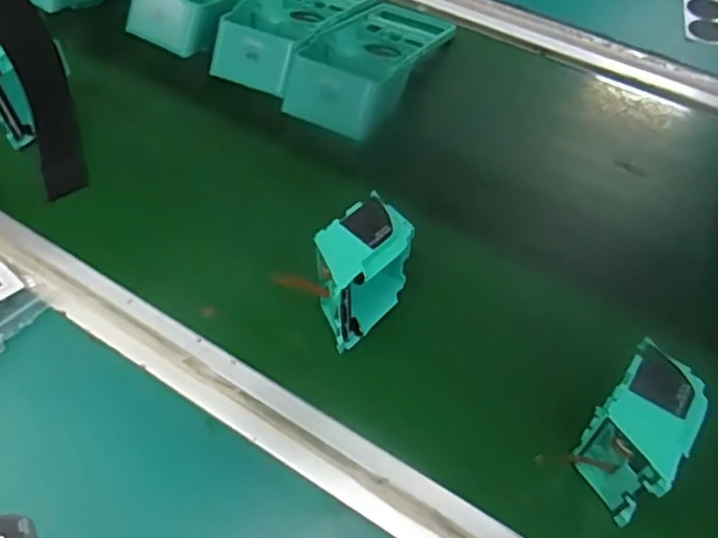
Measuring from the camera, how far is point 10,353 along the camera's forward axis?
41.2cm

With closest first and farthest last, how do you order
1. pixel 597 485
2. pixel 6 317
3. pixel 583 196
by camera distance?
pixel 597 485 < pixel 6 317 < pixel 583 196

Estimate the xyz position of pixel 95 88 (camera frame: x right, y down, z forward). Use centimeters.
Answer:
(-23.5, -16.1, 58.2)

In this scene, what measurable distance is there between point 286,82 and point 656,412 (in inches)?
14.39

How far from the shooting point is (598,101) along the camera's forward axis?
554 mm

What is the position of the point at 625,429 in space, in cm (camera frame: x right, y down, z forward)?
(13.1, 7.9, 32.1)

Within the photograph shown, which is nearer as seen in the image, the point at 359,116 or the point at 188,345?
the point at 188,345

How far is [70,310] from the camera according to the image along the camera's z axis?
0.437 meters

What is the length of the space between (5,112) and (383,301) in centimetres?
33.3

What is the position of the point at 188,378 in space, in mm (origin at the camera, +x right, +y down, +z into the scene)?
(-107, 69, 409)

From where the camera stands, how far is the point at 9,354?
0.411 metres

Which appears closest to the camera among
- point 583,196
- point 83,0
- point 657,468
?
point 657,468

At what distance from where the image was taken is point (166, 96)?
56.9cm

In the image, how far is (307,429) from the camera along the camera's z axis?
0.389m

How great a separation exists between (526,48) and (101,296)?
434mm

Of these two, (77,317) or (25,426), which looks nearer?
(25,426)

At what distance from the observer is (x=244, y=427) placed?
394mm

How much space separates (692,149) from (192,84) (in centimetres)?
42.1

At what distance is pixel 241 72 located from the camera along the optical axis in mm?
545

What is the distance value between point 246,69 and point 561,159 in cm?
26.9

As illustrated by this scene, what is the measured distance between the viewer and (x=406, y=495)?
0.366m

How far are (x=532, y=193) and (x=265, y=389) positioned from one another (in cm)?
25.6

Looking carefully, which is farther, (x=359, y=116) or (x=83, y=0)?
(x=83, y=0)
